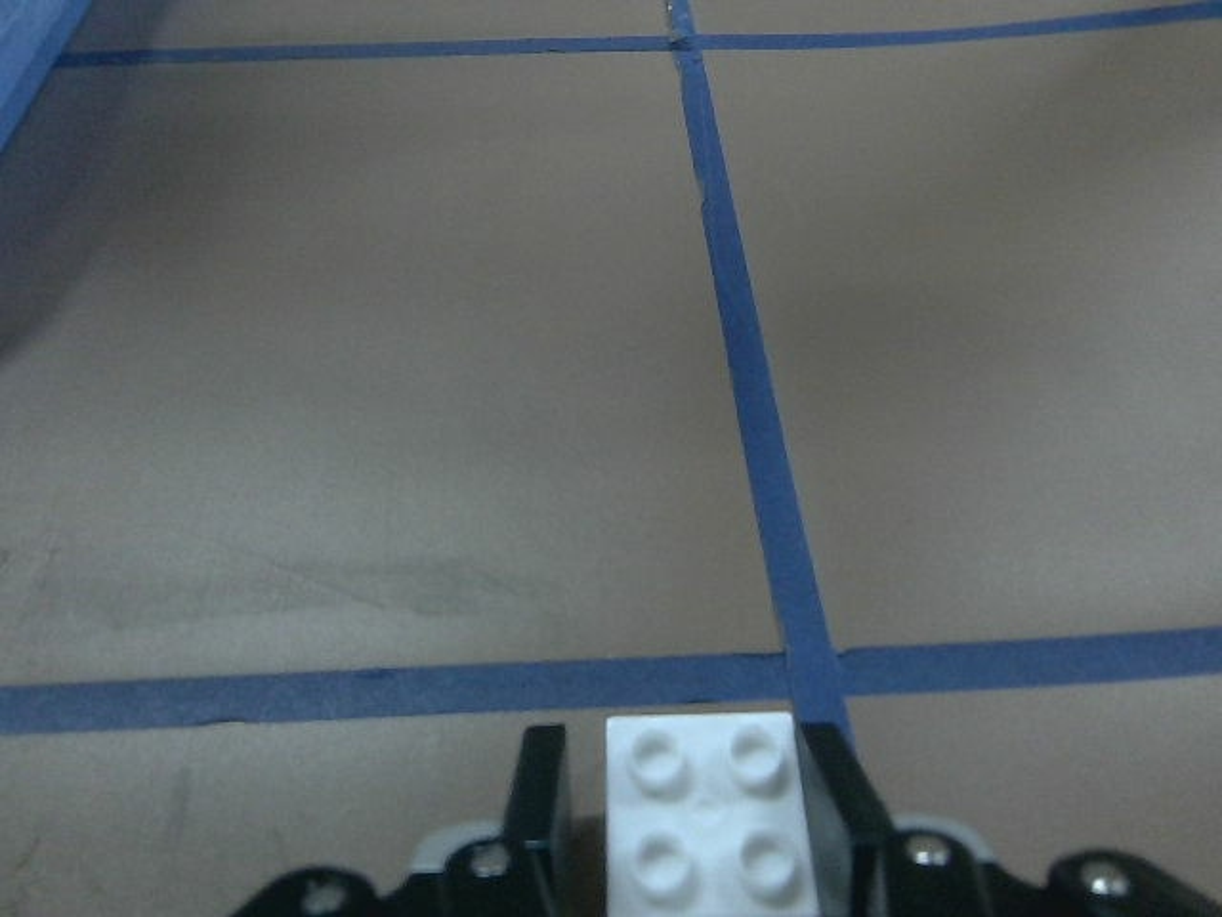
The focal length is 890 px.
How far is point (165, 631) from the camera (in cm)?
18.4
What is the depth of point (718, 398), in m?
0.223
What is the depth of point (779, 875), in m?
0.136
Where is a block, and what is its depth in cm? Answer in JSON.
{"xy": [707, 816], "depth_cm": 13.9}
